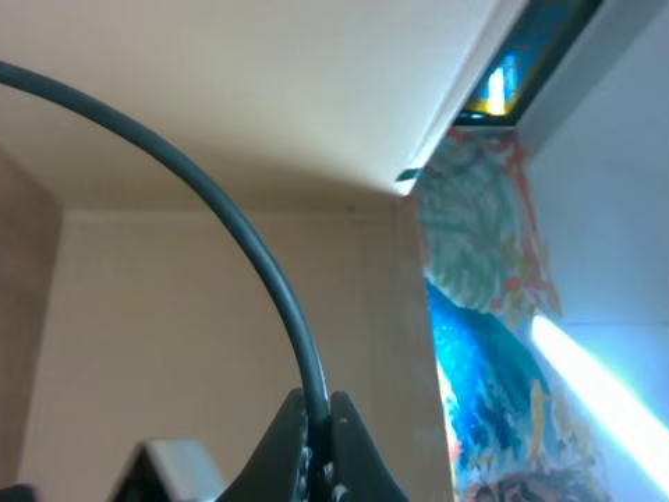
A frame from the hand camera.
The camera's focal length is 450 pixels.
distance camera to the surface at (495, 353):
2.418 m.
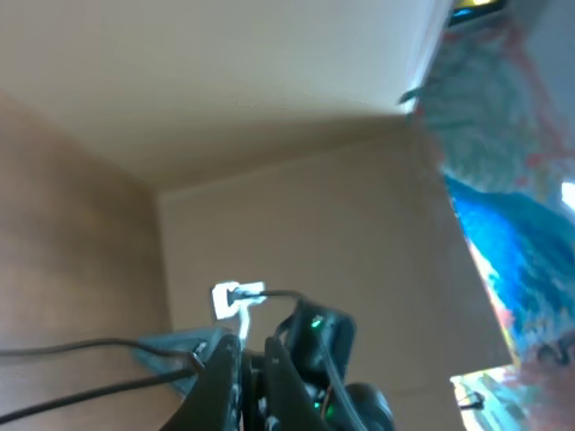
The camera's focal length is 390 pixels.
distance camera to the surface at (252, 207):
1.069 m.
